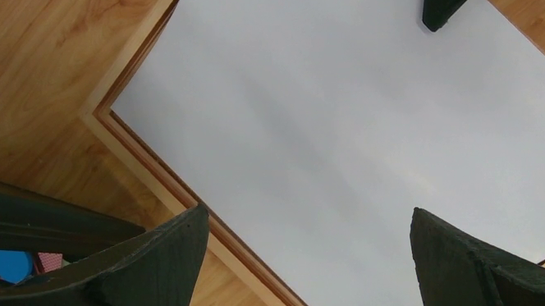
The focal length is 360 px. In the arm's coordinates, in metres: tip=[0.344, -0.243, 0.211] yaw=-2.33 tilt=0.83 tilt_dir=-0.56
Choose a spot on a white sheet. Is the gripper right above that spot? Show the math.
White sheet: at (329, 116)
Going straight down, the gripper lands at: (349, 174)
Offset right in the image ≈ -0.021 m
Offset up in the image ≈ 0.054 m
Image right, in the arm's axes = (cos(yaw), sin(yaw)) = (cos(-2.33), sin(-2.33)) = (-0.688, -0.725)
Image up, in the arm's axes = (-sin(yaw), cos(yaw)) = (0.725, -0.688)
Move = offset right · image right + offset up · image up = -0.021 · (-0.688, -0.725) + 0.054 · (0.725, -0.688) = (0.054, -0.022) m
Target = tip + move = (0.344, -0.243) + (0.054, -0.022) = (0.398, -0.265) m
Distance to move = √(0.054² + (-0.022)²) = 0.058 m
Lined up (within 0.02 m)? 0.058 ≥ 0.02, so no
